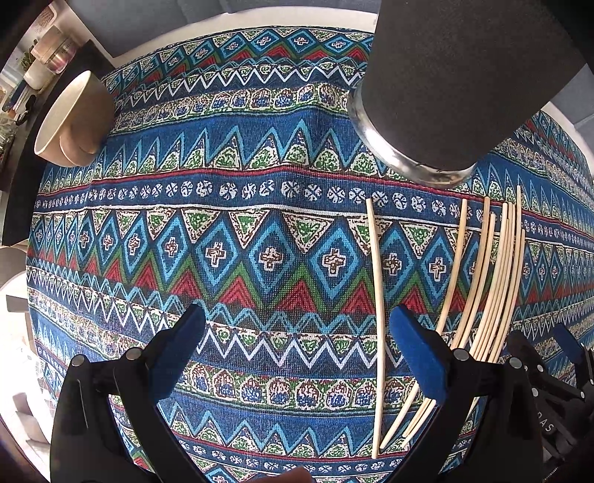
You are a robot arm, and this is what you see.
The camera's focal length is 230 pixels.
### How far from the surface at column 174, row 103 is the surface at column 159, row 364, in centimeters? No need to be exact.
It comes to 30 centimeters.

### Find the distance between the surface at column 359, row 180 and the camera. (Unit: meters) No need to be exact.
Close to 0.20 meters.

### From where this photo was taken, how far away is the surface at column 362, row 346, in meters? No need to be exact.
0.18 meters from the camera.

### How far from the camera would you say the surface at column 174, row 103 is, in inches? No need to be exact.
9 inches from the camera.

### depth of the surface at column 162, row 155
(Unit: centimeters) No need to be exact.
Looks like 22 centimeters.

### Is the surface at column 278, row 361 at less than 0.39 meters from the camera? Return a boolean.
True

